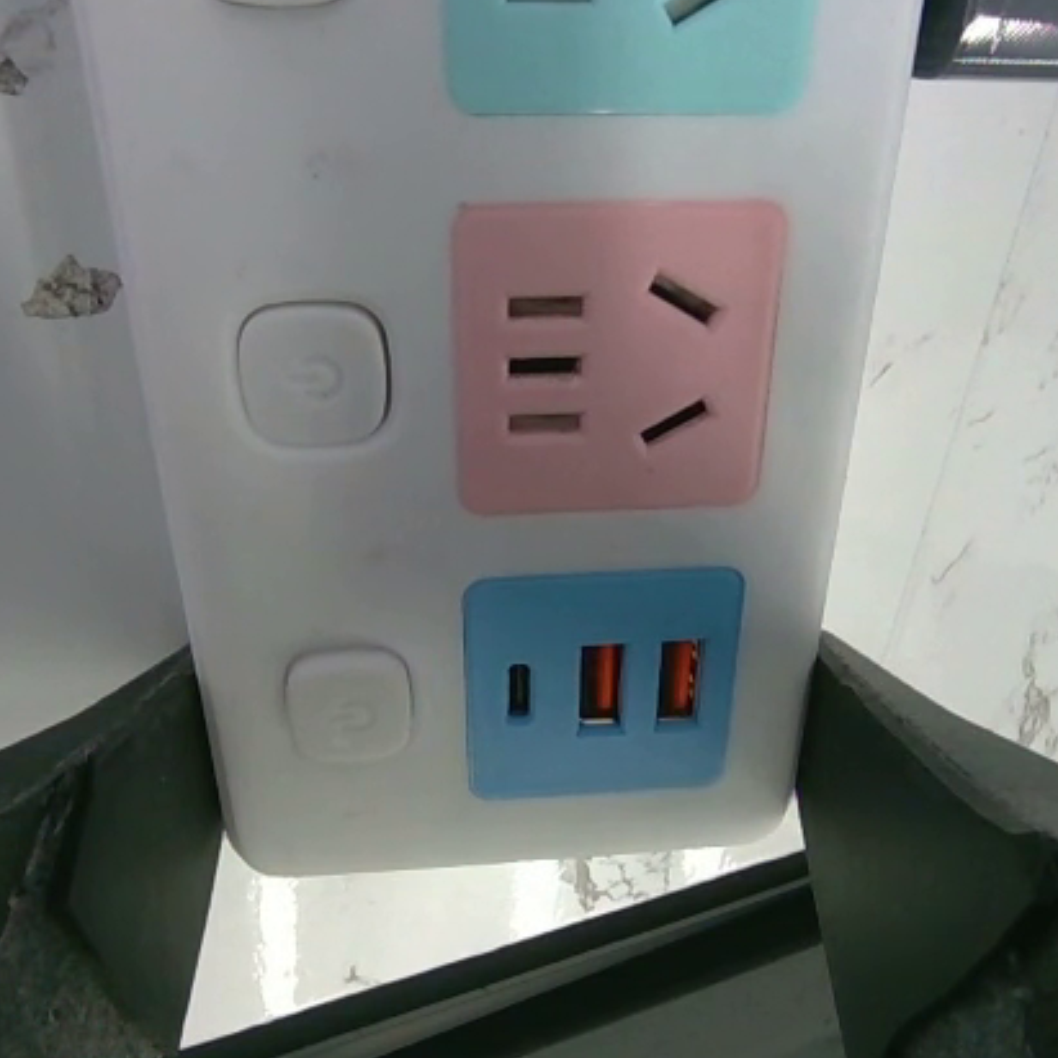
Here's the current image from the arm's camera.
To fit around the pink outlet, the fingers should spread 33 mm.
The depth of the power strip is 96 mm.
